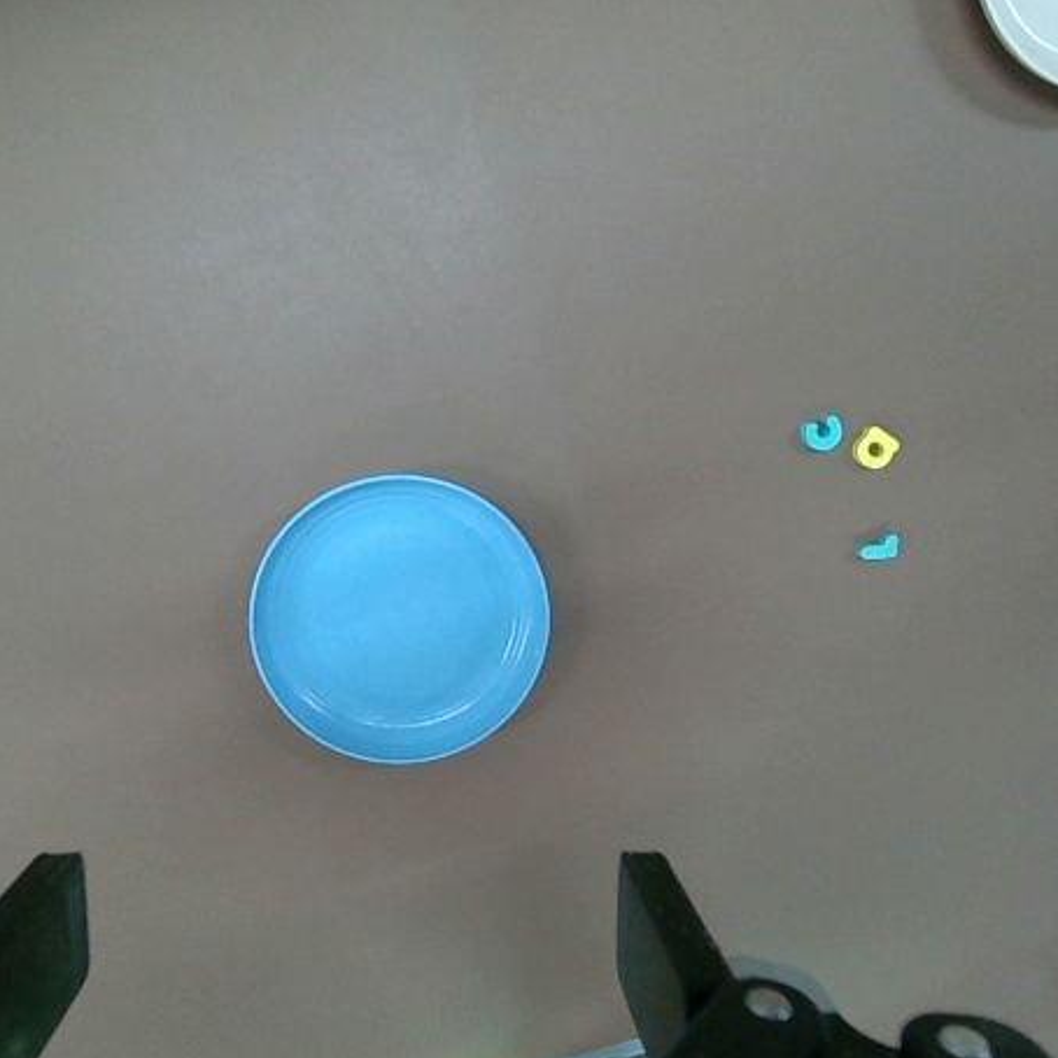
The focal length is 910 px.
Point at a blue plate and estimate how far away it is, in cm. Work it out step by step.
Pixel: (397, 600)
Opposite edges: (250, 619), (548, 619)
Apparent span = 548 − 250 = 298 px
Real span ≈ 19.7 cm
Depth = focal length × real span / apparent span = 910 × 19.7 / 298 = 60.2 cm
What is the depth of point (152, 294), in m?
0.57
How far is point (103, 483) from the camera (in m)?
0.60
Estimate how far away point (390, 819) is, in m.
0.65
